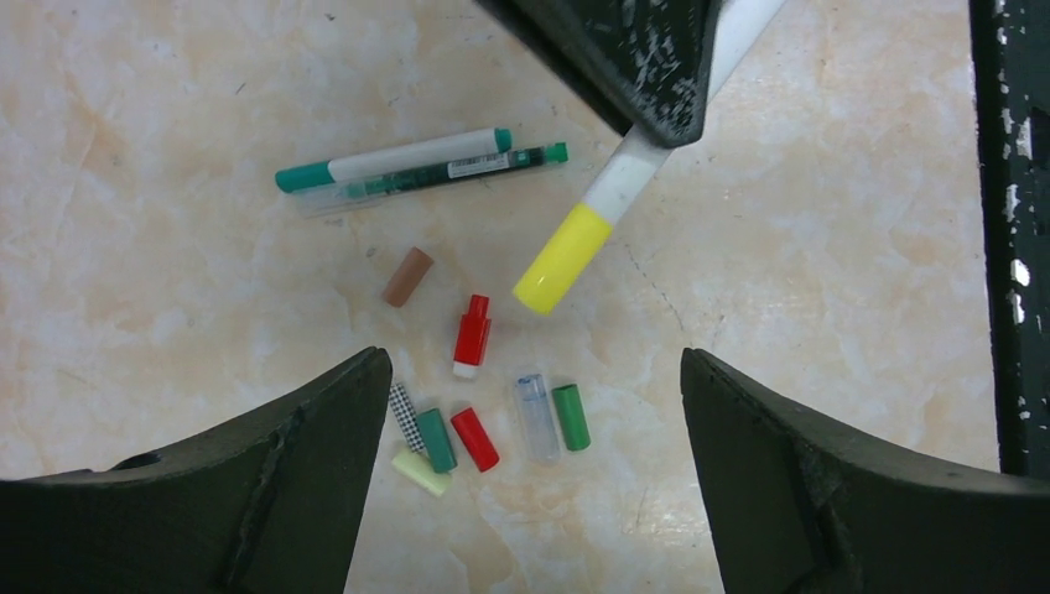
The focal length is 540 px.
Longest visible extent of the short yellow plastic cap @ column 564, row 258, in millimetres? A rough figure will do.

30 mm

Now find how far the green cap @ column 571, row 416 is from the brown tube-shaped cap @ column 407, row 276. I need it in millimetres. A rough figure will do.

105 mm

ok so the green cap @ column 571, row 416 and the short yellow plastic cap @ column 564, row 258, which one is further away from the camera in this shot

The green cap

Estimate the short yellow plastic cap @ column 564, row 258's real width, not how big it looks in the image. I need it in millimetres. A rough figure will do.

12 mm

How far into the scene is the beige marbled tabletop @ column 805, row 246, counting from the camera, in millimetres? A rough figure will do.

251 mm

